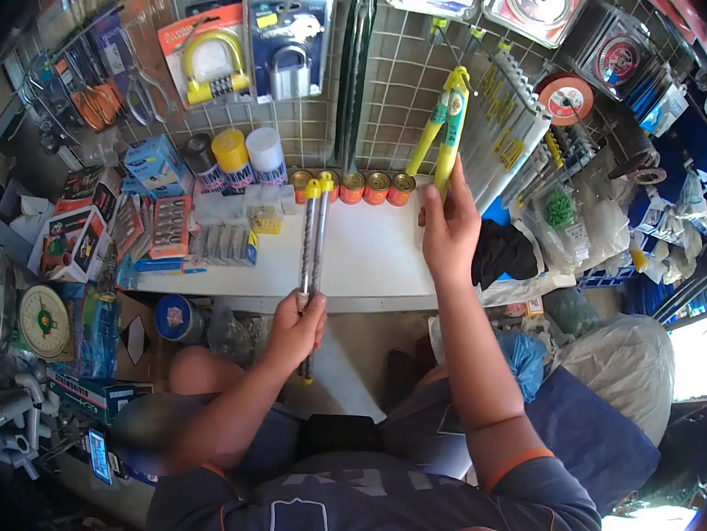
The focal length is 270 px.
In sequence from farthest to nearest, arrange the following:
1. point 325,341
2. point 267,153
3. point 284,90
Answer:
point 325,341, point 267,153, point 284,90

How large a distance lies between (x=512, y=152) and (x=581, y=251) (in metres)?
0.41

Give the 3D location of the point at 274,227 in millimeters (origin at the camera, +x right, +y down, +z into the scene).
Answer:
(-176, -85, 585)

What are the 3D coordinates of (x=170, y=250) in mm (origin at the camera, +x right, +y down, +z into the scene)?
(-400, -30, 497)

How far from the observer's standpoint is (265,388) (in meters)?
0.35

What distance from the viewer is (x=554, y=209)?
1.709 feet

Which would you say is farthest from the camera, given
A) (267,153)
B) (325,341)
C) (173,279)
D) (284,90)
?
(325,341)

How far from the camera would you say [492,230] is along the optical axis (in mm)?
522

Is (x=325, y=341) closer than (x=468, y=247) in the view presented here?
No

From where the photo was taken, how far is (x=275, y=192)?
19.95 inches

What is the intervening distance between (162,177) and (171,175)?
0.02 meters

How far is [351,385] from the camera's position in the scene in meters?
0.83

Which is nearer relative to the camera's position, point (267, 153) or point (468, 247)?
point (468, 247)

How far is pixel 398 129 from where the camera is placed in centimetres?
51.0

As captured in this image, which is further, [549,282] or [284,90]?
[549,282]

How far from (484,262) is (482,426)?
0.33m

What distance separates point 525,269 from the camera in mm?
533

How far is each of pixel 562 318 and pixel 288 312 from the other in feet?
3.21

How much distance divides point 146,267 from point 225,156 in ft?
1.08

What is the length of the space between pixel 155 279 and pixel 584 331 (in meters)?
1.35

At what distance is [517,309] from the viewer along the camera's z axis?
74.7 cm

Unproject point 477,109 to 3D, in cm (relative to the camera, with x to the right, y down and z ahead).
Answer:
(21.4, -27.1, 38.3)

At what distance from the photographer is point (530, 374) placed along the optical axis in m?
0.57
